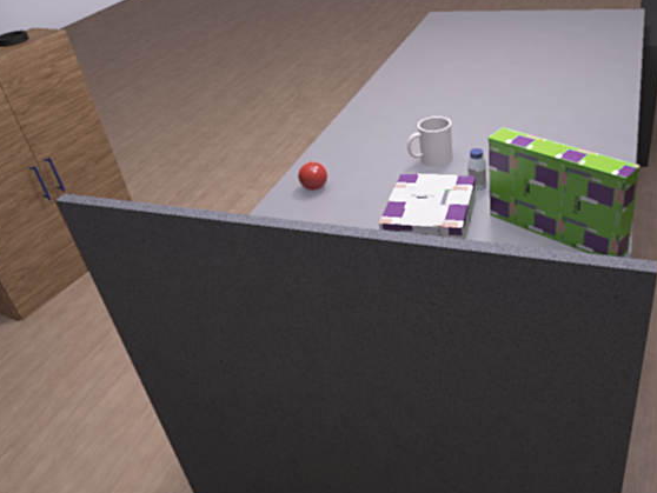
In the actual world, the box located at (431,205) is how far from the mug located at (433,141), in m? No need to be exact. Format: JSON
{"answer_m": 0.3}

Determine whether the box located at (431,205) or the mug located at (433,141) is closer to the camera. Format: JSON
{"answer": "box"}

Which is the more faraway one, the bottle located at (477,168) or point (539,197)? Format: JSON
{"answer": "bottle located at (477,168)"}

